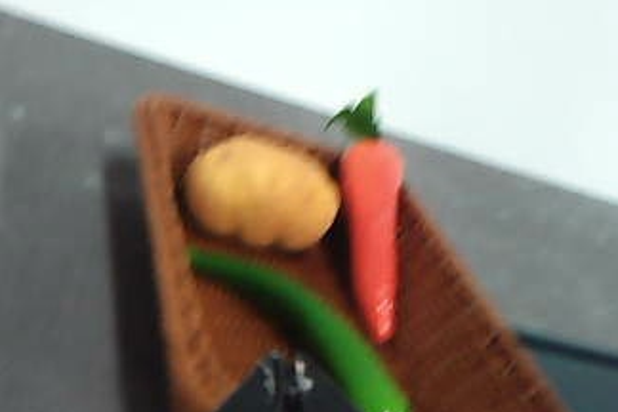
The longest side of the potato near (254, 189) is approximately 3 inches.
